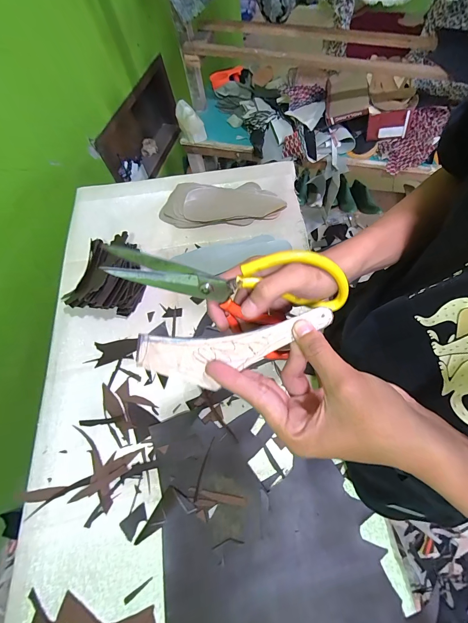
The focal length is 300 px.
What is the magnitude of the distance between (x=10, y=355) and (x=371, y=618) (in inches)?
48.99

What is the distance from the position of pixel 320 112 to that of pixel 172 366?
108.2cm

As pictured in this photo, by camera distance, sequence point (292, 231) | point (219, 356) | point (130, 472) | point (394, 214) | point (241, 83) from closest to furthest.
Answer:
point (219, 356), point (394, 214), point (130, 472), point (292, 231), point (241, 83)

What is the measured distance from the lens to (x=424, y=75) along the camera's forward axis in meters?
0.78

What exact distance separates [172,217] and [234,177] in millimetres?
210

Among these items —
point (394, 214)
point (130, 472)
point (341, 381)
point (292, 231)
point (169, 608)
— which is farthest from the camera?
point (292, 231)

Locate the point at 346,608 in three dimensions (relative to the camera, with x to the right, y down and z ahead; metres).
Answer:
(0.174, 0.435, 0.472)

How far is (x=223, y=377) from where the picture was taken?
23.9 cm

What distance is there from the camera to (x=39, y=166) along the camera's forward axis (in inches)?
62.27

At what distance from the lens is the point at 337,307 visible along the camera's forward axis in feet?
0.93

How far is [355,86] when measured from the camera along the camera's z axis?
96.2cm

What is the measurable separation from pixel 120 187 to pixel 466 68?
3.439 feet

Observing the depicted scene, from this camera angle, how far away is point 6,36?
106.0 centimetres

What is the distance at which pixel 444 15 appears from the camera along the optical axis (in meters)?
0.79

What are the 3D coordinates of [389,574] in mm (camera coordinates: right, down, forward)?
(255, 417, 496)

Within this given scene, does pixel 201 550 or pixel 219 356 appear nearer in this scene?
pixel 219 356

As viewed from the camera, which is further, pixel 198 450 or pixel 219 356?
pixel 198 450

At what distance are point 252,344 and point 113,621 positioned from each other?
1.749 ft

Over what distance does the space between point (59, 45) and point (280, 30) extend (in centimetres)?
84.9

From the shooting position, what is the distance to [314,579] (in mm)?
495

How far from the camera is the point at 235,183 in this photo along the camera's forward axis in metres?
0.82

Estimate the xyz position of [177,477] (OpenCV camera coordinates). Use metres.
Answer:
(-0.089, 0.283, 0.577)
